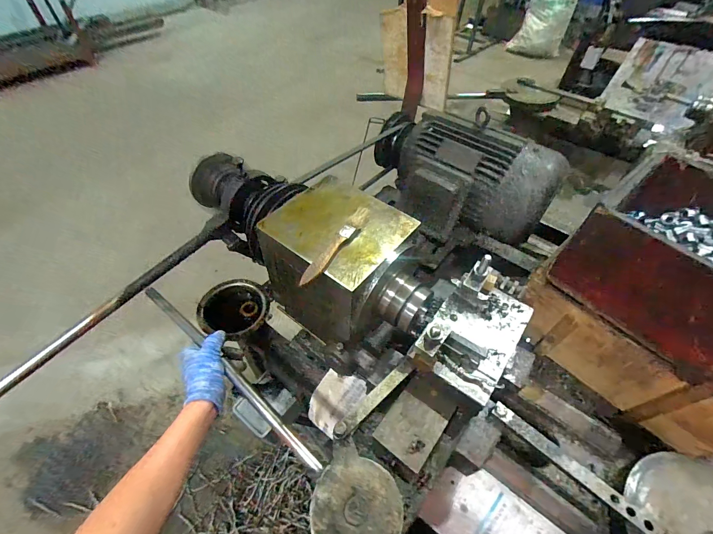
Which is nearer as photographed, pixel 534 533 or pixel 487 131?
pixel 534 533

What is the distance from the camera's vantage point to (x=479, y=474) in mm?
500

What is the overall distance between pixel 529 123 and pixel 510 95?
118mm

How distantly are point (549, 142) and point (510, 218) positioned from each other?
73.9 centimetres

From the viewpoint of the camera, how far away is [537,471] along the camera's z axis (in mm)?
450

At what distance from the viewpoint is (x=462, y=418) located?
1.454 ft

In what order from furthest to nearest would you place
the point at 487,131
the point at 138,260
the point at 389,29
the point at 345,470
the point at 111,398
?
the point at 111,398 > the point at 138,260 > the point at 389,29 > the point at 487,131 > the point at 345,470

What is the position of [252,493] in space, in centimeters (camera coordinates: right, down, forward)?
(-33.3, 72.3, 106.1)

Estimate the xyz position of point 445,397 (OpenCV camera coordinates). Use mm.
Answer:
(119, 174, 443)

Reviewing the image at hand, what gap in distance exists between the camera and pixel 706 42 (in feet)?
6.134

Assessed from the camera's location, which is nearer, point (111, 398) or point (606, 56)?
point (111, 398)

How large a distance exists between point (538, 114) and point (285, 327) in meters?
1.094

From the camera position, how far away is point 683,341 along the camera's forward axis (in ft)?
1.478

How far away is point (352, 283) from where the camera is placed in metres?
0.394

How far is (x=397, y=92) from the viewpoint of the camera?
95.5 cm

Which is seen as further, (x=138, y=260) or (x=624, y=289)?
(x=138, y=260)

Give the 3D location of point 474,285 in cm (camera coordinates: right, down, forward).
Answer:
(16.9, 2.7, 47.6)

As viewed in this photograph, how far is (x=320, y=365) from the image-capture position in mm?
640

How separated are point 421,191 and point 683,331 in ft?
1.456

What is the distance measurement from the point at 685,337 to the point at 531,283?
0.206m

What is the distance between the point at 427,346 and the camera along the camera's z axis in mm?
406

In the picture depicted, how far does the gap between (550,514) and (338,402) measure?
326 mm

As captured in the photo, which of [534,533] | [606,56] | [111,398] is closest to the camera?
[534,533]
